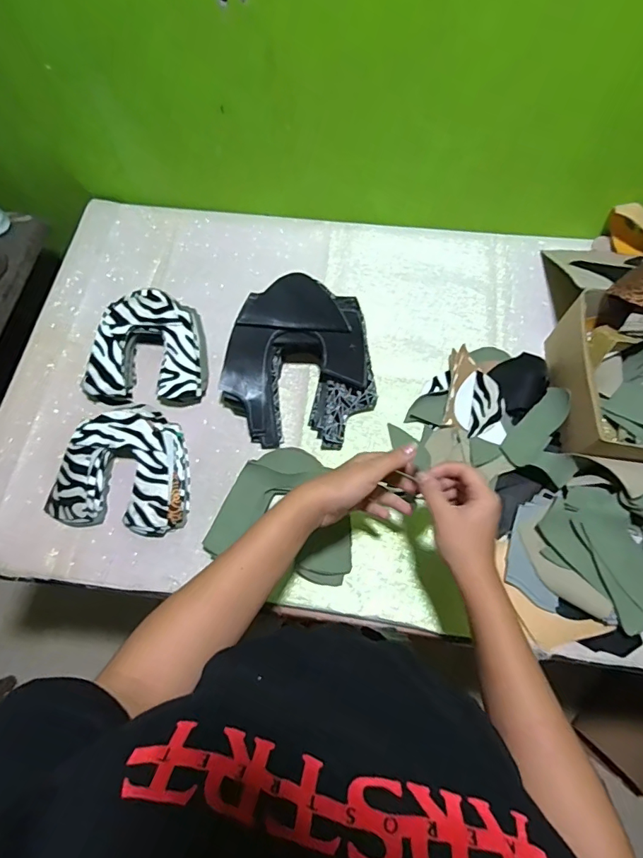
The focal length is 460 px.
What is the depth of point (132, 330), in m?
0.619
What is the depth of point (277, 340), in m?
0.551
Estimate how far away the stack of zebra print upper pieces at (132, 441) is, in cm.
59.8
